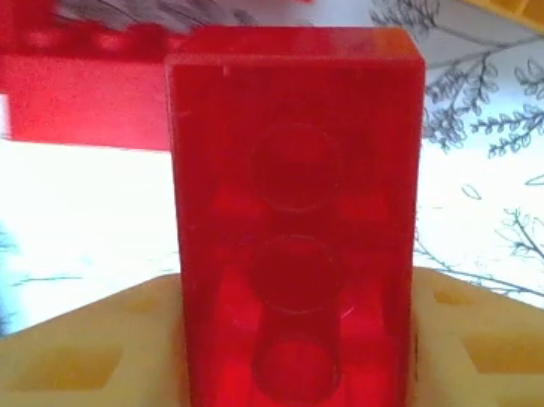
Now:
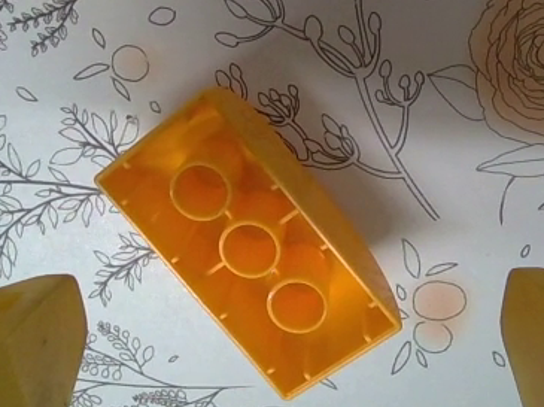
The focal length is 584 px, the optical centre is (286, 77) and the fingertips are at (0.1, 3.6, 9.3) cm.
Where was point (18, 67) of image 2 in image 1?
[470, 166]
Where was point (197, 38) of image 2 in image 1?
out of view
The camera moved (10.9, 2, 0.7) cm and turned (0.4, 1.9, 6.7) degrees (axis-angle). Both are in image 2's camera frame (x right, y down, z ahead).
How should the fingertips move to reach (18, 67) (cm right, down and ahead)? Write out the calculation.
Same point in image 1: (470, 166)
Lens distortion: small
With the camera's turn undone = (470, 166) rotated by (-0.4, -1.9, -6.7) degrees = (458, 148)
Disparity in x = 458 − 18 = 440 px
Pixels from centre = 458 − 286 = 172 px
Depth = (focal length × move right − pixels from centre × move ahead) ÷ disparity = (584 × 10.9 − 172 × 0.7) ÷ 440 = (6365.6 − 120.4) ÷ 440 = 6245.2 ÷ 440 = 14.2 cm
Right of the camera = (x − centre x) × depth ÷ focal length = (18 − 286) × 14.2 ÷ 584 = -6.5 cm
Down from the camera = (y − centre y) × depth ÷ focal length = (67 − 77) × 14.2 ÷ 584 = -0.2 cm
From the fingertips = (right, down, depth) − fingertips = (-6.5, -0.2, 14.2) − (0.1, 3.6, 9.3) = (-6.6, -3.8, 4.9) cm
Between the fingers? no
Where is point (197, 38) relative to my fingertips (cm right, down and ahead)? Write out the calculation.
Same point in image 1: out of view, so can't triangulate
Depth by eye ≈ 13.5 cm
Right of the camera = (x − centre x) × depth ÷ focal length = (197 − 286) × 13.5 ÷ 584 = -2.1 cm
Down from the camera = (y − centre y) × depth ÷ focal length = (38 − 77) × 13.5 ÷ 584 = -0.9 cm
From the fingertips = (right, down, depth) − fingertips = (-2.1, -0.9, 13.5) − (0.1, 3.6, 9.3) = (-2.2, -4.5, 4.2) cm
Between the fingers? no
